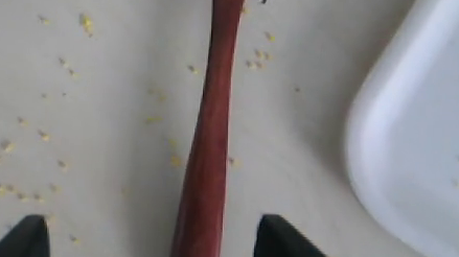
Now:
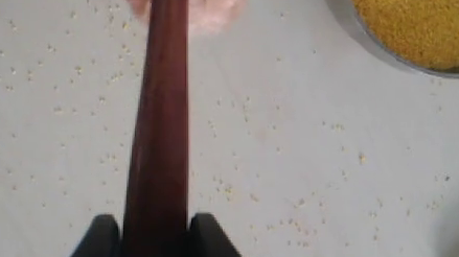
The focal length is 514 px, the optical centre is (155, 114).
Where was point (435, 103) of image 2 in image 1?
out of view
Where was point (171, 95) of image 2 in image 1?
moved
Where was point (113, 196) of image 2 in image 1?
out of view
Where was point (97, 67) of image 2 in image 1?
out of view
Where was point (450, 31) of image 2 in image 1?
out of view
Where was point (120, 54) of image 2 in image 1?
out of view
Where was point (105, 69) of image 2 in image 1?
out of view
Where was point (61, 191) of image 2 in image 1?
out of view
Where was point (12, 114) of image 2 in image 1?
out of view
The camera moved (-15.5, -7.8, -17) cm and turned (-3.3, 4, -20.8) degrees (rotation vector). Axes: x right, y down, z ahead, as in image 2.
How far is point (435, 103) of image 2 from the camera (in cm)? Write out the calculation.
Same point in image 1: out of view, so can't triangulate
Estimated depth ≈ 33.8 cm
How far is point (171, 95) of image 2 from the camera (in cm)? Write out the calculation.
Same point in image 1: it moved, so can't triangulate
Estimated depth ≈ 11.0 cm
